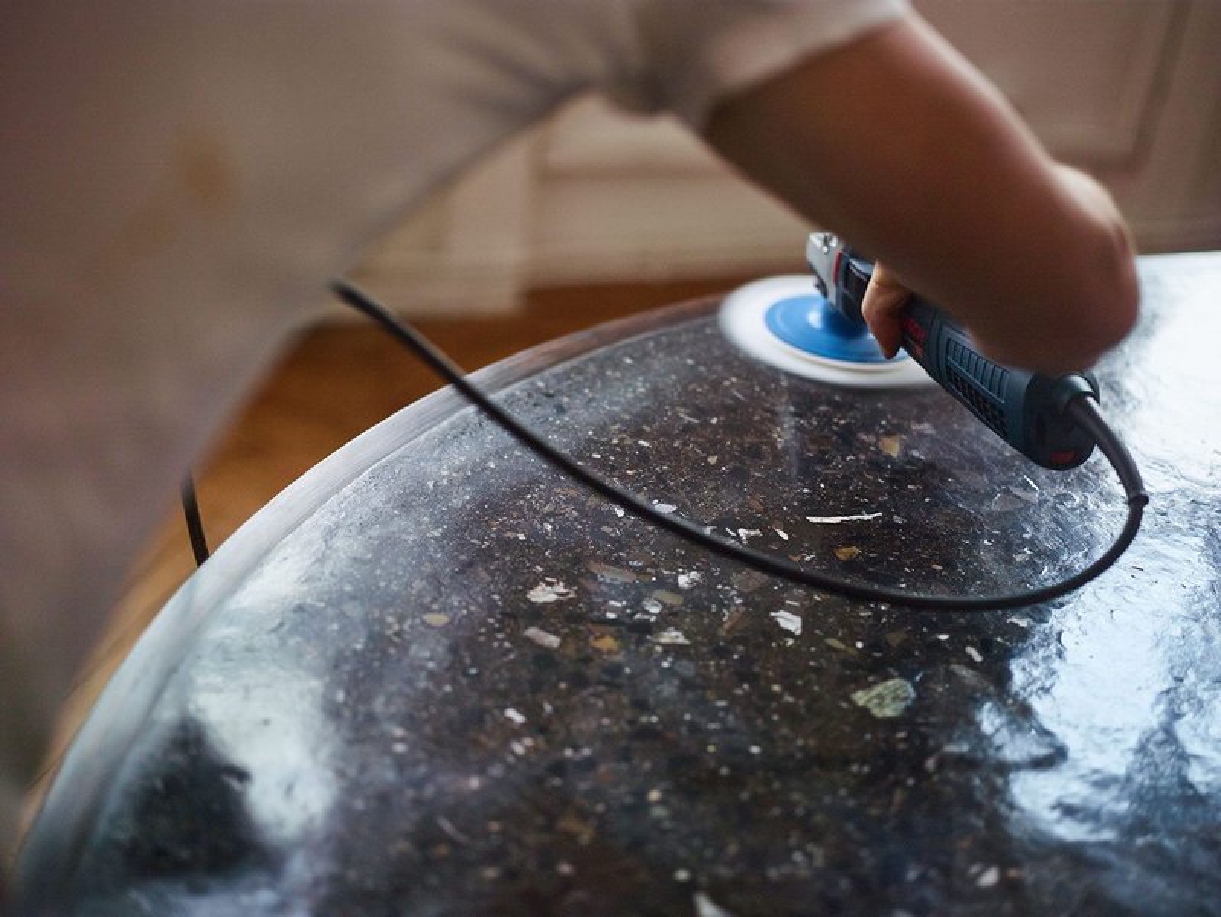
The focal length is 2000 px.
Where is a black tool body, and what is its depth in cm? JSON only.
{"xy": [982, 377], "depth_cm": 142.7}
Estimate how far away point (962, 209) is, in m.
1.049
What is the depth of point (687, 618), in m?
1.280
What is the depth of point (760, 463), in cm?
144.5
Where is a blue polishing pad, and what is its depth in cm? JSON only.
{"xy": [821, 330], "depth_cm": 160.7}
